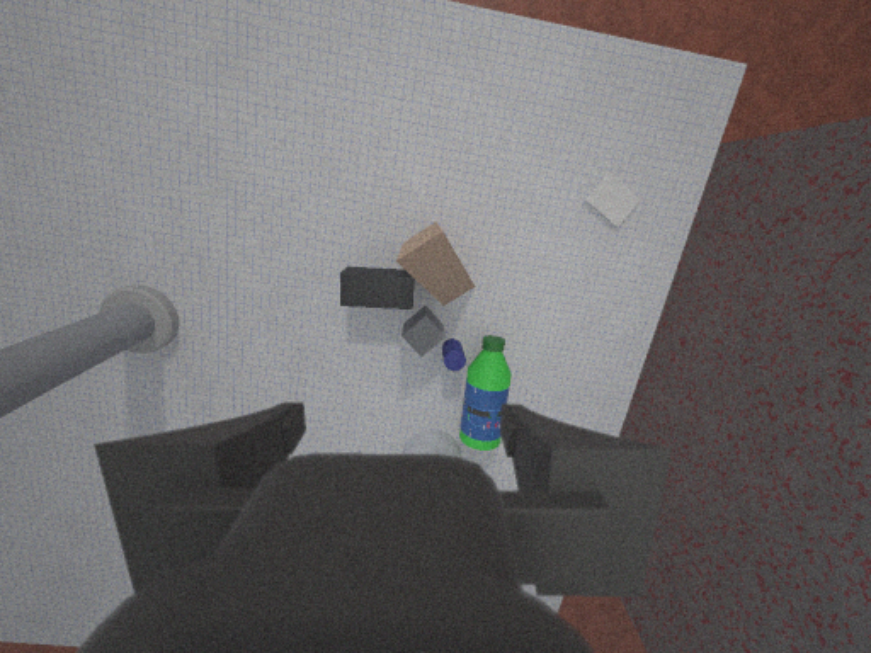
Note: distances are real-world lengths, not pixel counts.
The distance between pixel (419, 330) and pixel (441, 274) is 3 inches.
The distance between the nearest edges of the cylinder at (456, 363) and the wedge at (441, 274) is 2 inches.
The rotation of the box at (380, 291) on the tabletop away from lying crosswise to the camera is 4°.
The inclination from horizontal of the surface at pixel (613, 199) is 0°.
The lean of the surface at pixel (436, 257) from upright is 32°.
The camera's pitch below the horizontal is 72°.
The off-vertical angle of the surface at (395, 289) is 90°.
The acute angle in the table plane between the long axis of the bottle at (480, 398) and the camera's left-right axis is 85°.
